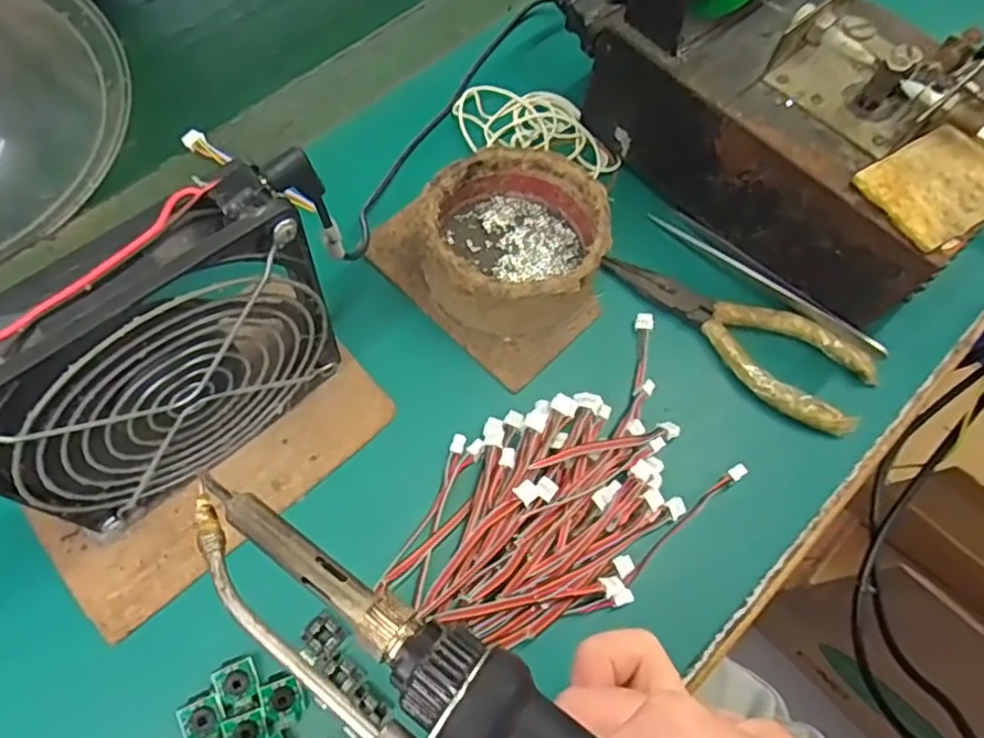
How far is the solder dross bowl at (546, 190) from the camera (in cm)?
31.3
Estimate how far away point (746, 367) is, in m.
0.31
